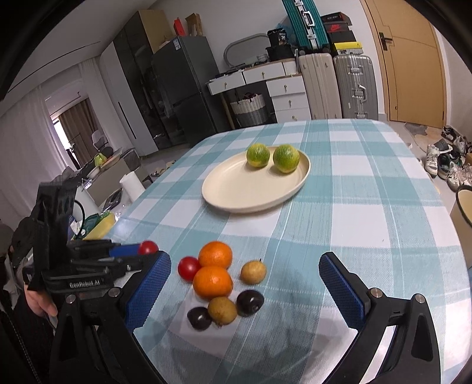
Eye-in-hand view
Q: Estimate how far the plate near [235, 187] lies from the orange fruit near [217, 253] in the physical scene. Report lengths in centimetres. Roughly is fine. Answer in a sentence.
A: A straight line from the orange fruit near [217, 253] to the plate near [235, 187] would be 19 centimetres long.
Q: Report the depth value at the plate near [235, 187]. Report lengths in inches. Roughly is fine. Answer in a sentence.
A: Seen from the camera, the plate near [235, 187] lies at a depth of 15 inches.
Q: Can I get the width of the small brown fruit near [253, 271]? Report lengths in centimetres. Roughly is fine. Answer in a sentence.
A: The real width of the small brown fruit near [253, 271] is roughly 3 centimetres.
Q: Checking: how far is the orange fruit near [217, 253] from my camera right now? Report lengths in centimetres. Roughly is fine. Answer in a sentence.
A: Measured from the camera, the orange fruit near [217, 253] is 21 centimetres away.
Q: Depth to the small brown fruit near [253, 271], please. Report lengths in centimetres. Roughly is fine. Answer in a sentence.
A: The distance from the camera to the small brown fruit near [253, 271] is 19 centimetres.
